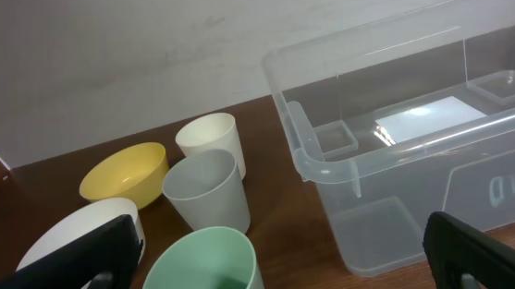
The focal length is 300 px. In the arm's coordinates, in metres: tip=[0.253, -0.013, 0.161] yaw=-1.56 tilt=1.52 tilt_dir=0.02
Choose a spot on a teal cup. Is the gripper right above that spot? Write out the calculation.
Teal cup: at (208, 261)
Going straight down, the gripper lands: below the image
Gap right in the image ≈ -0.088 m
Gap up in the image ≈ 0.084 m
Image right, in the arm's axes = (cos(yaw), sin(yaw)) = (cos(-1.56), sin(-1.56)) = (0.011, -1.000)
Image up, in the arm's axes = (-sin(yaw), cos(yaw)) = (1.000, 0.011)
Move = gap right · image right + gap up · image up = -0.088 · (0.011, -1.000) + 0.084 · (1.000, 0.011) = (0.083, 0.089) m
Target = tip + move = (0.253, -0.013) + (0.083, 0.089) = (0.336, 0.076) m
Distance to move = √(0.083² + 0.089²) = 0.122 m
Lined up (within 0.02 m)? 0.122 ≥ 0.02, so no
